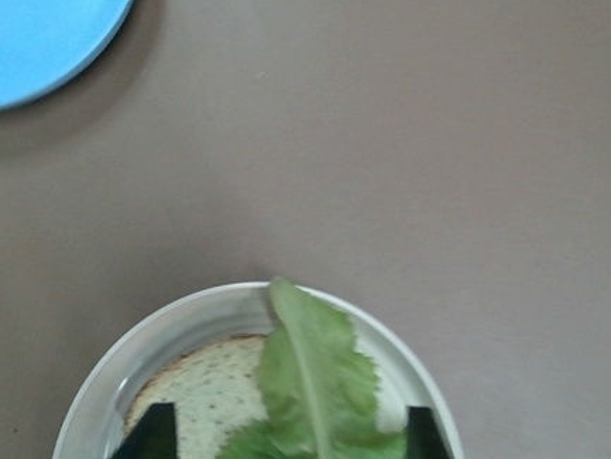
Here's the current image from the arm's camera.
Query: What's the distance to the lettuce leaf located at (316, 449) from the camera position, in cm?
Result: 25.4 cm.
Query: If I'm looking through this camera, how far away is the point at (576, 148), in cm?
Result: 31.1 cm.
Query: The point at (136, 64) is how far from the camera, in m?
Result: 0.343 m.
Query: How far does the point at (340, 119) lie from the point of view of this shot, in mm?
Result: 326 mm.
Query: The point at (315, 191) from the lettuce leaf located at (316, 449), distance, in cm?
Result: 13.9 cm.
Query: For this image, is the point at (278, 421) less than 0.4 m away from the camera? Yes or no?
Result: Yes.
